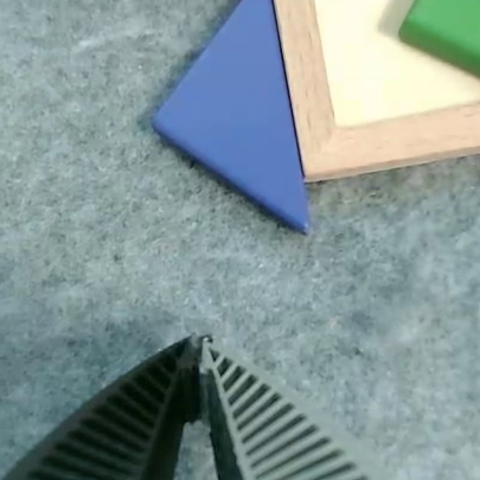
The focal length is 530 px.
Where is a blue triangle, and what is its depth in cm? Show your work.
Location: (228, 116)
Opposite edges: (156, 130), (289, 107)
Size in pixels = √((289 - 156)² + (130 - 107)²) = 135 px
Real size ≈ 3.2 cm
Distance = focal length × real size / size in pixels = 530 × 3.2 / 135 = 12.6 cm
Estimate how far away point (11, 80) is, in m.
0.142
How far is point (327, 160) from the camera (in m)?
0.125
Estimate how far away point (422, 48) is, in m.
0.131
